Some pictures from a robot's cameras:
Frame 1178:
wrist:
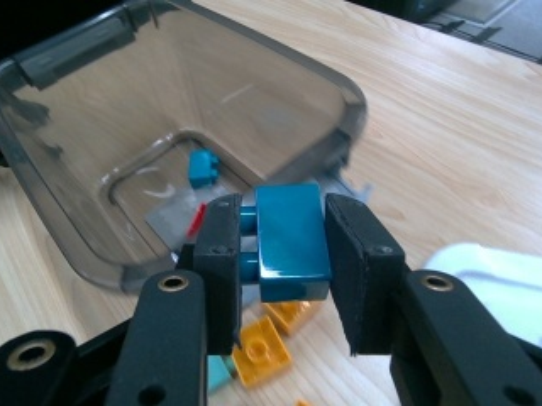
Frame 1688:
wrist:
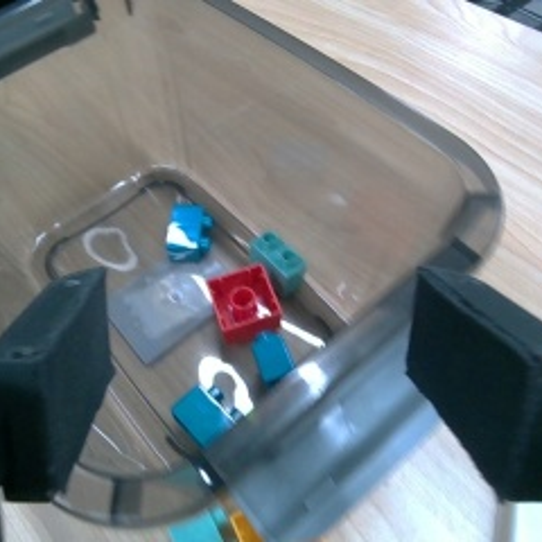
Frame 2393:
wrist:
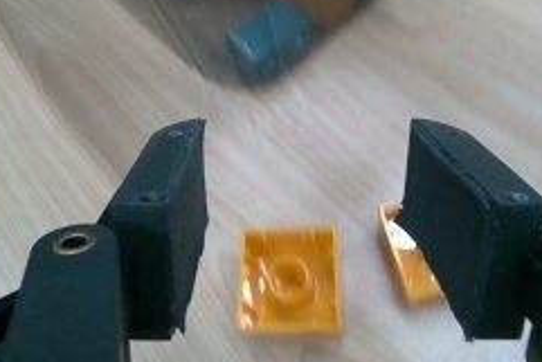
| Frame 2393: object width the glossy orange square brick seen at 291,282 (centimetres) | 3.3 |
